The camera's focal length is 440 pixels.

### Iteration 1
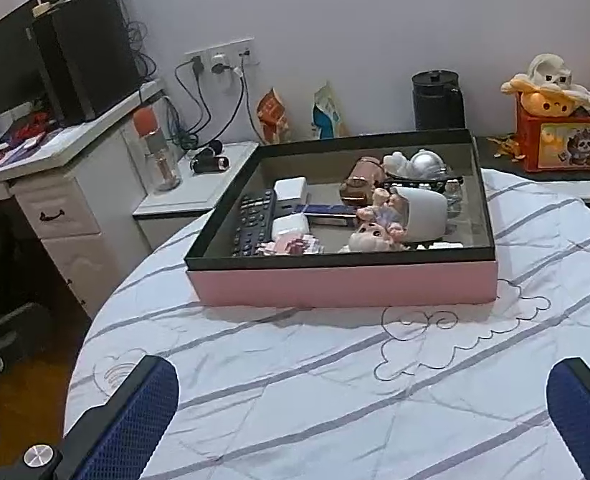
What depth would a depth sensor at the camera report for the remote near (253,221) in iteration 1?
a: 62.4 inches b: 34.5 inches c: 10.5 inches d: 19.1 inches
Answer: d

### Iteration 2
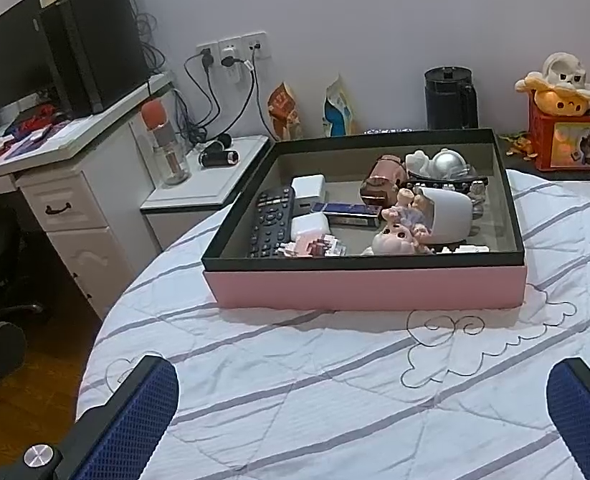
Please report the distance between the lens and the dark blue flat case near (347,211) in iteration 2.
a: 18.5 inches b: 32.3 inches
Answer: a
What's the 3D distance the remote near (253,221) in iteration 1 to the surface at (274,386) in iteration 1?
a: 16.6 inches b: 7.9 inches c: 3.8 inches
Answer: b
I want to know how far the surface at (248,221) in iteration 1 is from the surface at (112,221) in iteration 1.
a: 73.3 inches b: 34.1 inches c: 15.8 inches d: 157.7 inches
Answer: b
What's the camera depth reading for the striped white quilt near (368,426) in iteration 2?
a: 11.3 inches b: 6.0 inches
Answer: a
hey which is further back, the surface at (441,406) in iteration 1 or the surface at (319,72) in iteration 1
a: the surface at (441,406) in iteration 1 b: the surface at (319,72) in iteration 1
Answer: b
